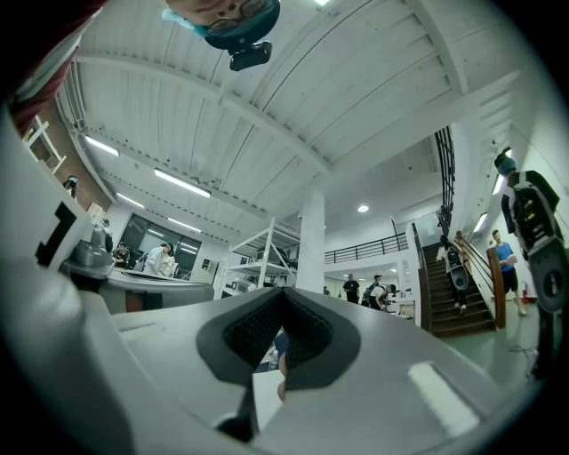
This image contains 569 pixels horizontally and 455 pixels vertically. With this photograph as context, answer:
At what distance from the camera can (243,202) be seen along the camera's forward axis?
3.034m

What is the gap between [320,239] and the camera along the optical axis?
172.3 centimetres

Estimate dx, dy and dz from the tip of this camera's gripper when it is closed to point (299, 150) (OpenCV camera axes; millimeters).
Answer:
(194, -965, 1457)

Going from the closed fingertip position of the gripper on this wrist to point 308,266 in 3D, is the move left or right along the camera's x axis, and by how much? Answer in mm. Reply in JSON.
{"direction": "right", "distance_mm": 294}

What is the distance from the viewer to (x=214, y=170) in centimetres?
223.4

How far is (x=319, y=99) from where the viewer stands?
1.131m

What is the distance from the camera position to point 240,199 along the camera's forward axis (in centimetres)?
296.1

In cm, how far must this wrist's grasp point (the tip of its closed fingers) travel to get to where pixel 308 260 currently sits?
152.8

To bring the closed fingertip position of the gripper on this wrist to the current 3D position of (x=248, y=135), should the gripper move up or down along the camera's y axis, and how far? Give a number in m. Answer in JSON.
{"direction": "up", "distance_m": 1.263}

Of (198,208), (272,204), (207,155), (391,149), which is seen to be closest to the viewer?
(391,149)

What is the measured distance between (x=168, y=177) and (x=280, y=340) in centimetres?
304.4

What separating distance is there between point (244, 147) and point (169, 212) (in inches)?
169.73

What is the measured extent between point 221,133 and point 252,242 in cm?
174.0

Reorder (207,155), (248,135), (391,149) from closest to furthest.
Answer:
(391,149) → (248,135) → (207,155)

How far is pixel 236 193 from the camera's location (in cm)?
277.9

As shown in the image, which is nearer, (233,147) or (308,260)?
(308,260)

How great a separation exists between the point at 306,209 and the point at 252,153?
1196mm

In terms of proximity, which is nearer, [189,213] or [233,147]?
[233,147]

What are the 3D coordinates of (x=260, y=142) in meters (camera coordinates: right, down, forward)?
(-0.343, -1.138, 1.718)

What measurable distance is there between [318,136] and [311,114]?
0.306m

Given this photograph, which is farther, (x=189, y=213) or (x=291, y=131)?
(x=189, y=213)

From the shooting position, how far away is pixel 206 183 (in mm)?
2580

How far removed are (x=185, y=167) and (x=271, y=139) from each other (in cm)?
187.5

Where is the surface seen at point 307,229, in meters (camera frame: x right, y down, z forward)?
(0.310, 0.092, 1.797)

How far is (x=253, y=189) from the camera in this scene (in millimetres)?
2619

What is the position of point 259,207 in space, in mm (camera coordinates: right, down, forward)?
(-601, -370, 3157)

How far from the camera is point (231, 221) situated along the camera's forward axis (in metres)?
4.016
